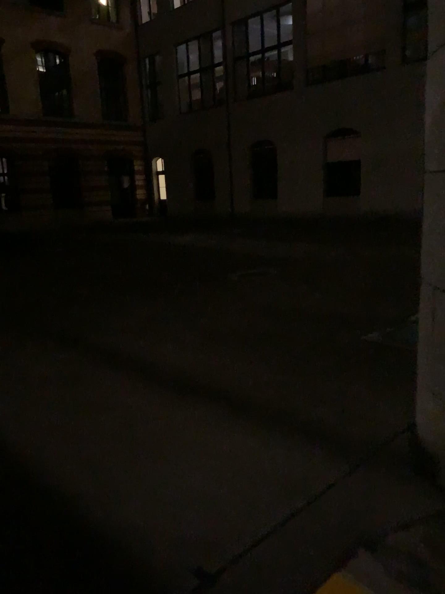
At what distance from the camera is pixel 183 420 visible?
3.20 m

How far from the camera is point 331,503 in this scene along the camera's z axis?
88.1 inches

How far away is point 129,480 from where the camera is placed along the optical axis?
8.36 ft

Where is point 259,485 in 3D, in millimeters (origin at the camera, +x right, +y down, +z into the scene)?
(187, 954, 2422)

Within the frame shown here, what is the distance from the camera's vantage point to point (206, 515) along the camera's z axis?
2221mm

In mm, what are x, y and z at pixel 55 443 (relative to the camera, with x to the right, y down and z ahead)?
(-1017, 935, 3025)

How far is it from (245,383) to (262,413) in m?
0.55

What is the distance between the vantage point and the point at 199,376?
3.98 metres

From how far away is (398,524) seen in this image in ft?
6.81

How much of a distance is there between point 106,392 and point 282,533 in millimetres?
2058

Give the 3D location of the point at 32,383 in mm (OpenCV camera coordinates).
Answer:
(-1564, 764, 4082)

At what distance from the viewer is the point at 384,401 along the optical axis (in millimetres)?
3219

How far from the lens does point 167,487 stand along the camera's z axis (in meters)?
2.45

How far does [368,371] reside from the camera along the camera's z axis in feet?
12.3
